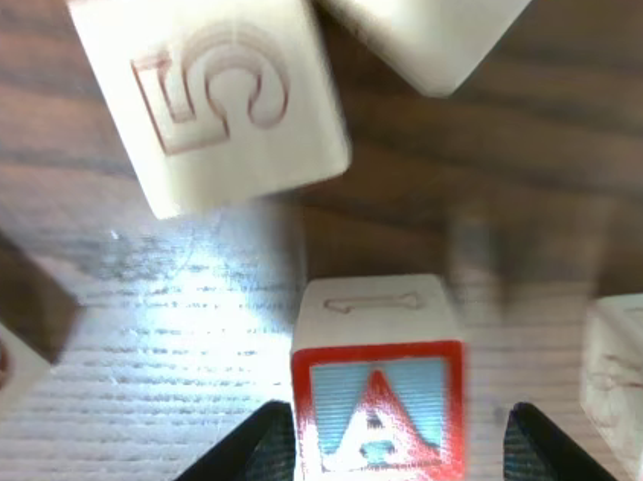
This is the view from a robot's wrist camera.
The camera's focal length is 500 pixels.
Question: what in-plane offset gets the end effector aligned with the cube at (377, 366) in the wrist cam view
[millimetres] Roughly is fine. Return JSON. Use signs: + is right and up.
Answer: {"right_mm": -2, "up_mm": 19}

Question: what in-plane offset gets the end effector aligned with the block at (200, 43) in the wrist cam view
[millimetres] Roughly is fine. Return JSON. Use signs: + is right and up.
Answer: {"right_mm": -24, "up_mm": 68}

